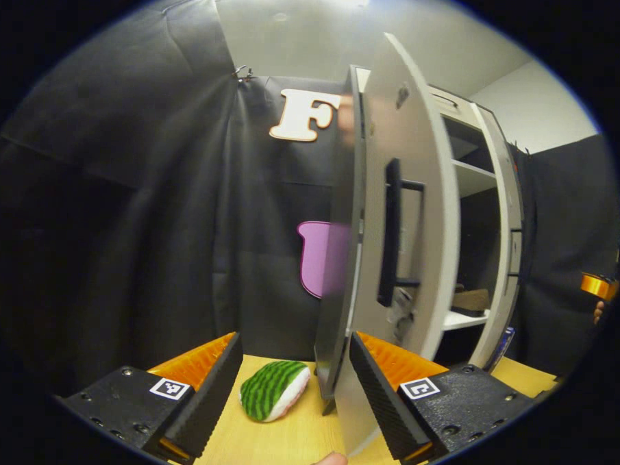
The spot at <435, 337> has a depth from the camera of 5.5 inches.
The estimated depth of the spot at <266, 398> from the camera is 14.9 inches.
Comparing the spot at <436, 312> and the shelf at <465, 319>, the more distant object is the shelf at <465, 319>.
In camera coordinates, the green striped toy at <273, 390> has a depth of 15.9 inches.
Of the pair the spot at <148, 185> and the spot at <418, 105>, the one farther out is the spot at <148, 185>.
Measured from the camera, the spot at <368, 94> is 14.9 inches away.
